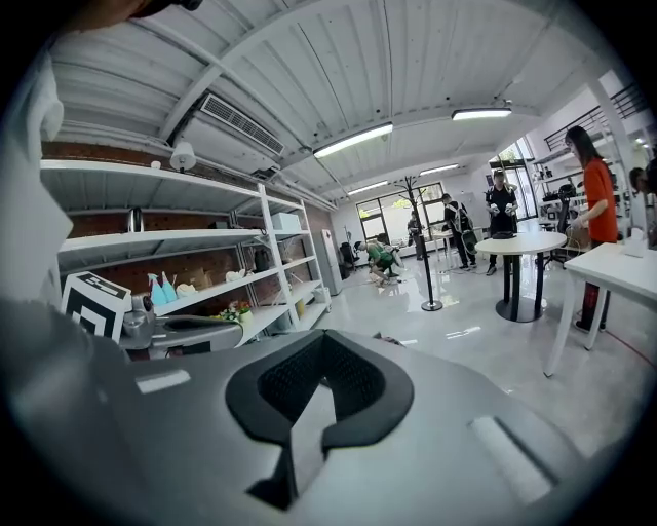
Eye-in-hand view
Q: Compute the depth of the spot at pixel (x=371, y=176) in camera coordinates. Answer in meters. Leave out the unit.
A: 3.544
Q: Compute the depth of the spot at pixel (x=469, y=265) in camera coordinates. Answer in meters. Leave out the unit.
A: 2.573
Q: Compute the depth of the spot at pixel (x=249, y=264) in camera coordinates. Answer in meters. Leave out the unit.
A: 1.856
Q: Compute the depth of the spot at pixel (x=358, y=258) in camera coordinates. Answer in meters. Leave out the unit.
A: 5.423
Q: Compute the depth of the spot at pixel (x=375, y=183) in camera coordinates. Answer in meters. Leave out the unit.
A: 3.858
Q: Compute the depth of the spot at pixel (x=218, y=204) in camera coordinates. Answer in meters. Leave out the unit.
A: 1.342
